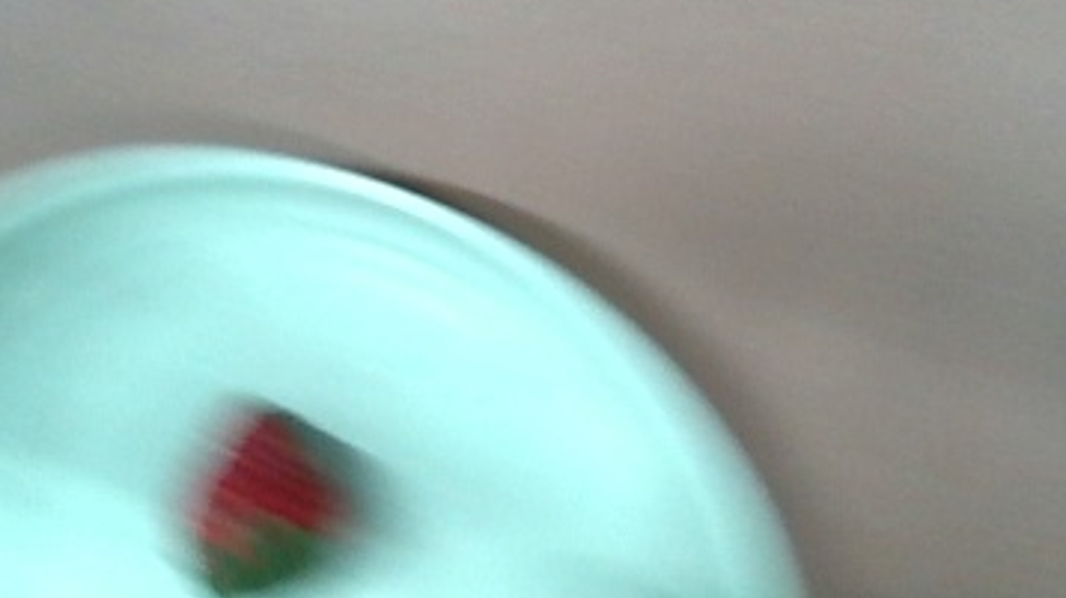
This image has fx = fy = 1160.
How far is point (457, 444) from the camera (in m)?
0.220
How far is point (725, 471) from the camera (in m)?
0.202
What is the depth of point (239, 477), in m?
0.212
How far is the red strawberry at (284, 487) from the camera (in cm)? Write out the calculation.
Actual size: about 3.5 cm
Endpoints: (226, 592), (316, 431)
Size in the image = sqrt((316 - 226)^2 + (592 - 431)^2) = 184 px
Distance from the camera = focal length * actual size / size in the image = 1160 * 3.5 / 184 = 22.1 cm
